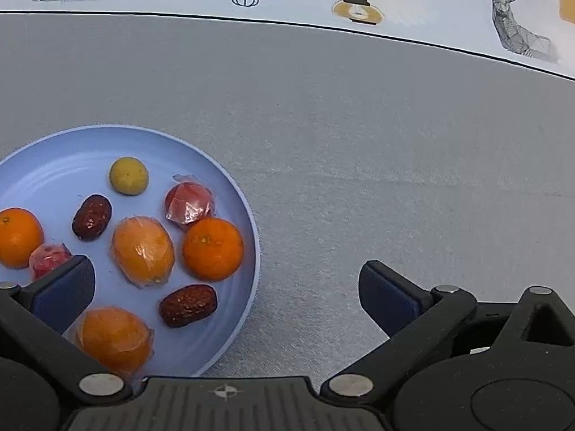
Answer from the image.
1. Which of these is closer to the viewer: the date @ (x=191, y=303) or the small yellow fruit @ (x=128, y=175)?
The date.
